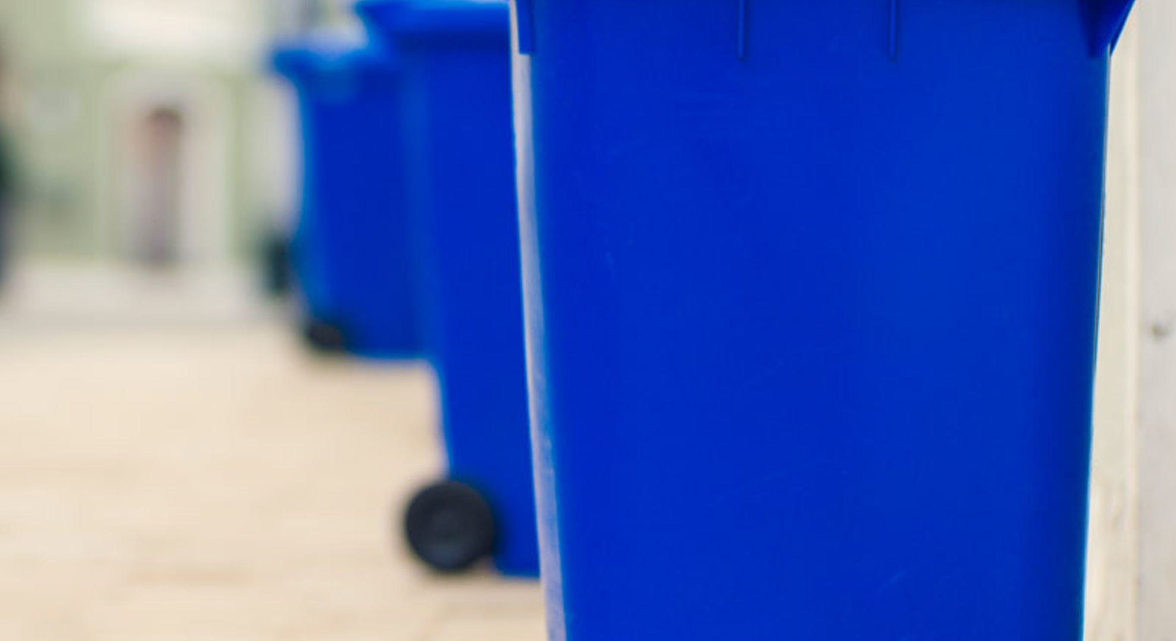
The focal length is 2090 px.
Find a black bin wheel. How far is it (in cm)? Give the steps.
Pixel: (449, 526)
Endpoints: (419, 492), (479, 560)
Size in pixels = √((479 − 419)² + (560 − 492)²) = 91 px
Real size ≈ 18.6 cm
Depth = focal length × real size ÷ size in pixels = 2090 × 18.6 ÷ 91 = 427.2 cm
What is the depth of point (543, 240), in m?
3.54
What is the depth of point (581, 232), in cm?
351.6
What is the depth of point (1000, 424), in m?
3.51
